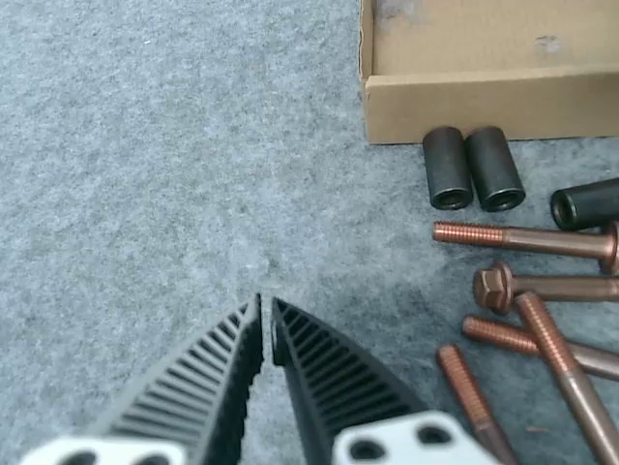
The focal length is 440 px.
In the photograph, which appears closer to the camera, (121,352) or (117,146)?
(121,352)

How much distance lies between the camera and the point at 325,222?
0.19 metres

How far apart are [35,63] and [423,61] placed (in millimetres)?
232

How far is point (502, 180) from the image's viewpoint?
0.555 ft

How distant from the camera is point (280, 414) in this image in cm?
16.1

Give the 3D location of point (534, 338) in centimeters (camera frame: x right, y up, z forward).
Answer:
(7.5, -3.4, 14.6)

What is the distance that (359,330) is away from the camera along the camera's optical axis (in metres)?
0.17

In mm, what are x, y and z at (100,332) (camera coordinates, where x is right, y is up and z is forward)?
(-89, -41, 187)

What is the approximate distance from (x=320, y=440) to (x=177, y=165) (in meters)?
0.17

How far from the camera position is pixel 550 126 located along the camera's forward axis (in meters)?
0.18

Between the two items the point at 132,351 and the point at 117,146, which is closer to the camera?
the point at 132,351

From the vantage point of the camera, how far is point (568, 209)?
0.17 meters

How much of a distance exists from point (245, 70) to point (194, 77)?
0.03 metres

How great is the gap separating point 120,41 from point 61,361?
0.19 metres

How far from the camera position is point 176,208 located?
0.21 meters

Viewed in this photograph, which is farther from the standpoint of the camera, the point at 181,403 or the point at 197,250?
the point at 197,250

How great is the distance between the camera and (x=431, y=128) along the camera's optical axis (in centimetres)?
18.7

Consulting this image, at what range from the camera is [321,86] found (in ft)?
0.72

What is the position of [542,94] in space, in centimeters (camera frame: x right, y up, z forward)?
(9.0, 5.4, 16.8)

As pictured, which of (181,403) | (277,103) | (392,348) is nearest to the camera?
(181,403)

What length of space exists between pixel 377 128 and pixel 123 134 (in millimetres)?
134

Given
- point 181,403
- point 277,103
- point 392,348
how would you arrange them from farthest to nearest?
1. point 277,103
2. point 392,348
3. point 181,403
